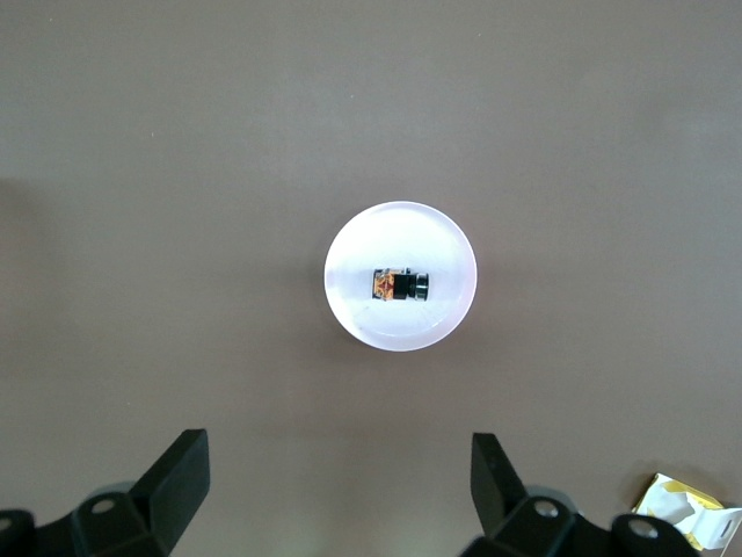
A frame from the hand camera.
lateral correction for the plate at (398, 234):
right
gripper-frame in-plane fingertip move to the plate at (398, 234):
4.5 cm to the right; 7.0 cm up
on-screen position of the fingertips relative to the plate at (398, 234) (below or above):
below
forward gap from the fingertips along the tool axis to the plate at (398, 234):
39.8 cm
